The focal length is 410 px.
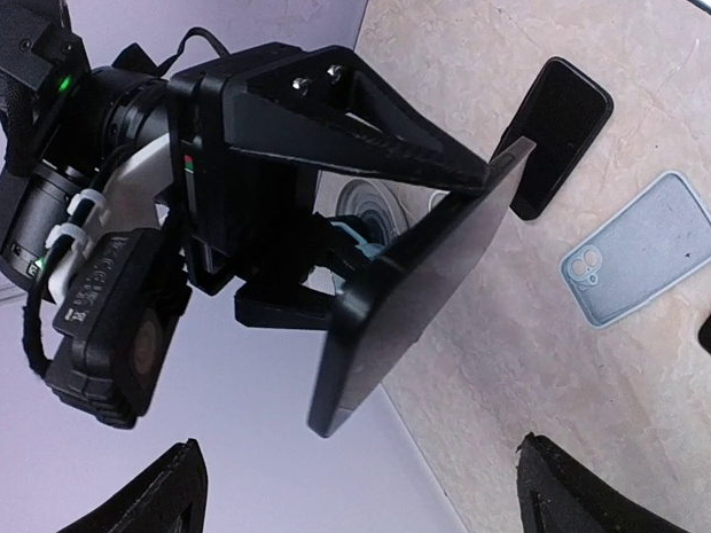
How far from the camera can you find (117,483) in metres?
0.511

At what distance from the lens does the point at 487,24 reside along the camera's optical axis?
1.160ft

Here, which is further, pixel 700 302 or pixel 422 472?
pixel 422 472

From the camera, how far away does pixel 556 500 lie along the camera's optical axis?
0.236ft

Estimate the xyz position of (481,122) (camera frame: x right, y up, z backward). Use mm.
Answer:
(134, 154, -400)

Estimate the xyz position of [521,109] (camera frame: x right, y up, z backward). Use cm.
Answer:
(15.5, 14.7, -33.8)

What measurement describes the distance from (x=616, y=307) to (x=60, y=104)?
1.361 feet

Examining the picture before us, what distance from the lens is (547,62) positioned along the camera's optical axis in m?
0.300

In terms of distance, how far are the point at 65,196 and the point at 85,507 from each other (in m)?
0.608

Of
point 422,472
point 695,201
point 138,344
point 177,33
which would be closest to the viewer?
point 138,344

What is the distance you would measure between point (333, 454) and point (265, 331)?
0.270 meters

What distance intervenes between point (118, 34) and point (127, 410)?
582 millimetres

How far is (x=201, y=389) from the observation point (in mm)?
663

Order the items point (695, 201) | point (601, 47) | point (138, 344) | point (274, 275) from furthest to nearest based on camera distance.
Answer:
1. point (601, 47)
2. point (695, 201)
3. point (274, 275)
4. point (138, 344)

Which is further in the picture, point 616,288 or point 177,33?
point 177,33

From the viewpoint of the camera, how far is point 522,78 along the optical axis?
0.339 meters

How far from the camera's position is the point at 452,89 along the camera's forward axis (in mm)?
424

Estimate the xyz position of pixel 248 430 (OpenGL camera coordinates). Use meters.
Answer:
(-0.183, -0.280, -0.638)

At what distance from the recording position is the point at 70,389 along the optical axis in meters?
0.079

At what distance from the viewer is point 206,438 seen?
608 millimetres

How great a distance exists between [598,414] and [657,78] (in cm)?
31.1

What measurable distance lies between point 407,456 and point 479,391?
0.263 metres
